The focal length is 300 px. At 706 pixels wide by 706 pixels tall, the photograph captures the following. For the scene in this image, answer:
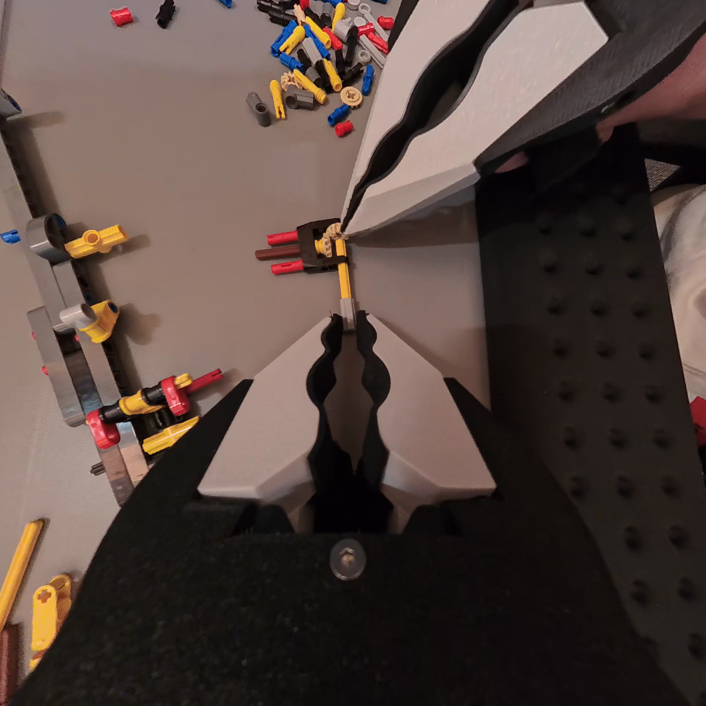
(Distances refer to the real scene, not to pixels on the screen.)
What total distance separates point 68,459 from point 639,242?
29.9 centimetres

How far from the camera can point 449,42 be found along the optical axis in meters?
0.101

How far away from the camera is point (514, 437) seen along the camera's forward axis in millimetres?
76

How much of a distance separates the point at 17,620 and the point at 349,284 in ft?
0.638

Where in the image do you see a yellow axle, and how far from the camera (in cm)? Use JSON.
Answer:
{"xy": [344, 281], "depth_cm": 14.9}

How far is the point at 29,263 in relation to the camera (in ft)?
0.429

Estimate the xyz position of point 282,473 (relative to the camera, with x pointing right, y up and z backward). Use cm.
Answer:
(-1.6, -2.7, -6.7)

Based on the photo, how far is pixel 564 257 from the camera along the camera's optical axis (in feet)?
0.503

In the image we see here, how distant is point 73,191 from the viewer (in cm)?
14.7

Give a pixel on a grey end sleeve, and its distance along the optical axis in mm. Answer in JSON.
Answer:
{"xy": [348, 313], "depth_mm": 147}

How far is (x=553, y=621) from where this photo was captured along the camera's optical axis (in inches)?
1.69

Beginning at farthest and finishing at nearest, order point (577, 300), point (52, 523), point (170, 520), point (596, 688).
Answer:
point (577, 300), point (52, 523), point (170, 520), point (596, 688)

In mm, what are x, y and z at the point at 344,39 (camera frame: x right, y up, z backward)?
(-5, 191, -180)

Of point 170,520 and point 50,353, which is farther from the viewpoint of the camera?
point 50,353

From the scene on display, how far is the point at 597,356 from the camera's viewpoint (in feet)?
0.479

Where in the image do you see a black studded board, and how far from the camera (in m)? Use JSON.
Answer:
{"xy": [592, 382], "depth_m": 0.143}

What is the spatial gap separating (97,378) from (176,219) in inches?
3.36

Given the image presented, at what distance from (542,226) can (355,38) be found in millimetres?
160

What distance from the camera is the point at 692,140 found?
23.3 cm

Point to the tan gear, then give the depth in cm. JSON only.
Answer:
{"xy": [333, 232], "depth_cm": 14.9}
